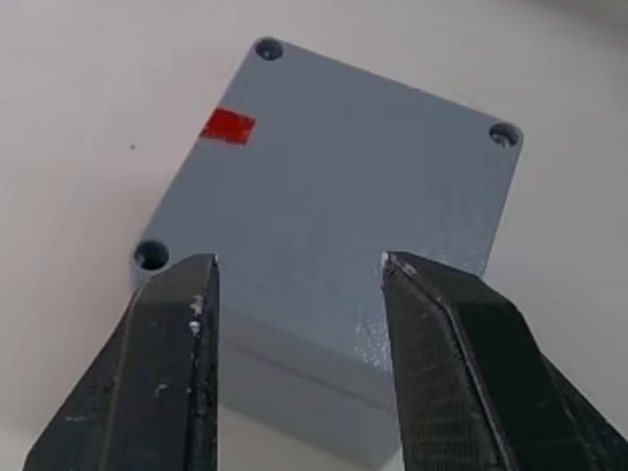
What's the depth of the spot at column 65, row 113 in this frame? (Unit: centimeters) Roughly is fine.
Around 25 centimeters
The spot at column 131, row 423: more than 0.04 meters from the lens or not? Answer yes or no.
Yes
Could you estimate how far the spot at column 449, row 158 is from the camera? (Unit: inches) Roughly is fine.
Around 7 inches
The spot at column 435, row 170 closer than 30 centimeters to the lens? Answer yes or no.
Yes
